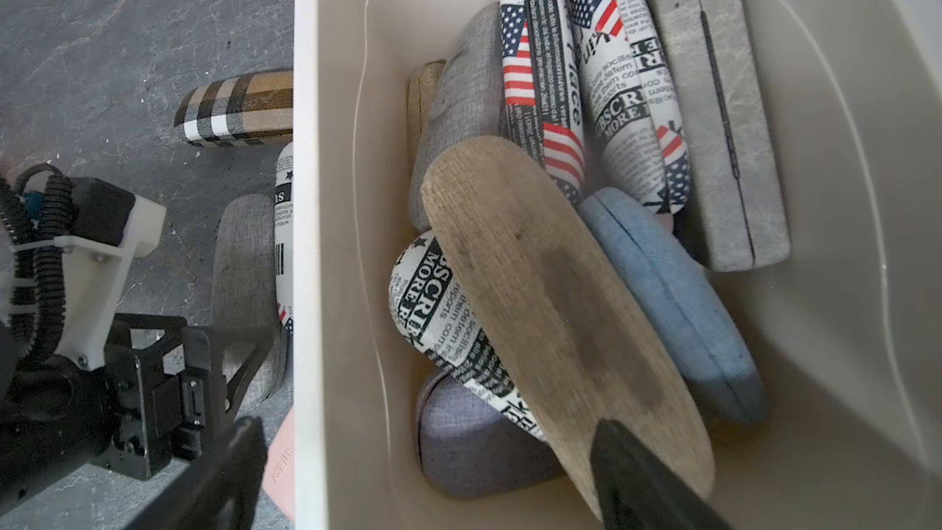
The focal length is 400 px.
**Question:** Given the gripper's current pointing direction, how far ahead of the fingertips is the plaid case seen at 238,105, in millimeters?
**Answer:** 306 millimeters.

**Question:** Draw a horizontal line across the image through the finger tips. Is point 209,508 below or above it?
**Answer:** Below.

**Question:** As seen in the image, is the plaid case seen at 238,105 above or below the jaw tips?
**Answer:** Above.

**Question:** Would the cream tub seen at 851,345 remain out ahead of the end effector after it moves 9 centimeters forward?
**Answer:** No.

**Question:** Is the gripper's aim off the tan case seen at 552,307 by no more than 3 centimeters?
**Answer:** No.

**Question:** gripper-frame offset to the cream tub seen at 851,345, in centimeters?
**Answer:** Right: 16.8 centimeters; down: 3.2 centimeters; forward: 6.1 centimeters.

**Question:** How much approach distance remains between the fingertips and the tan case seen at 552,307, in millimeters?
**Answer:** 54 millimeters.

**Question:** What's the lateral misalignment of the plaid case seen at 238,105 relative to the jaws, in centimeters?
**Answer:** Left: 18.3 centimeters.

